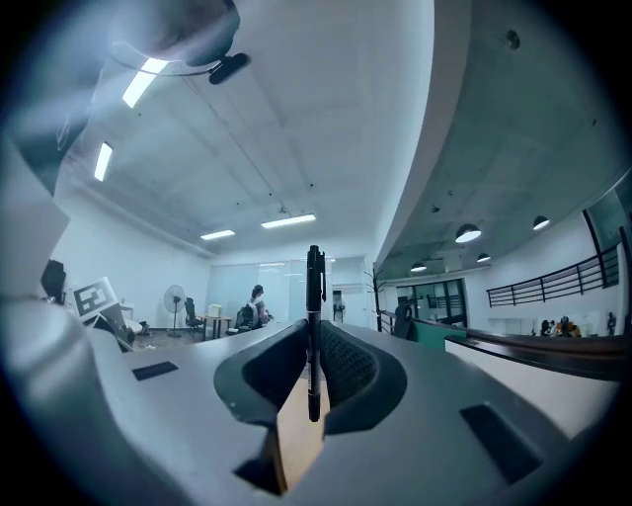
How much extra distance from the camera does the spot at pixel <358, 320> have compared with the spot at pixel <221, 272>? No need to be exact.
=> 4 feet.
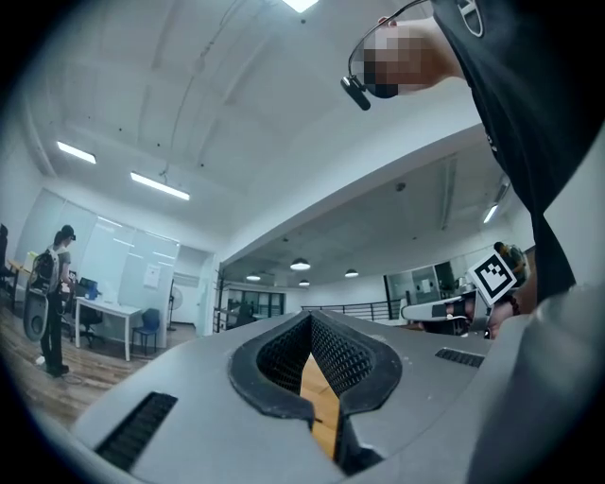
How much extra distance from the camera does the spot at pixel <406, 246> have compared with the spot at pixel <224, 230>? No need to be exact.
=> 6 feet.
